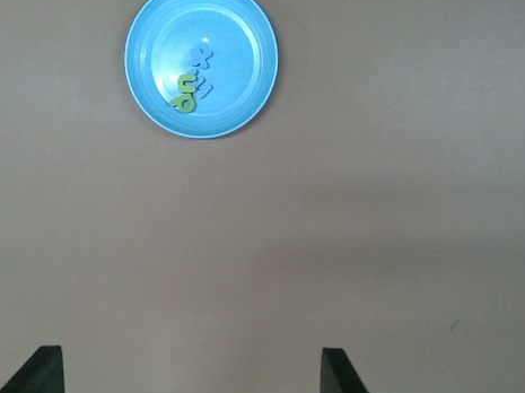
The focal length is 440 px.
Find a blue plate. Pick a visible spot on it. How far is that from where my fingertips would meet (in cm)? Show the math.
Where the fingertips would meet: pixel (191, 372), depth ≈ 16.4 cm
Blue plate: pixel (201, 50), depth ≈ 58.1 cm
Ahead = object depth - fingertip depth = 58.1 - 16.4 = 41.7 cm
Right of the fingertips ≈ -1.3 cm
Down from the fingertips ≈ -27.1 cm
Total distance = √(ahead² + right² + down²) = √(41.7² + (-1.3)² + (-27.1)²) = 49.7 cm
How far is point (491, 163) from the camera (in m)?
0.60
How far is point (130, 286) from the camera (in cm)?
64.4
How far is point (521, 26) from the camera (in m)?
0.57
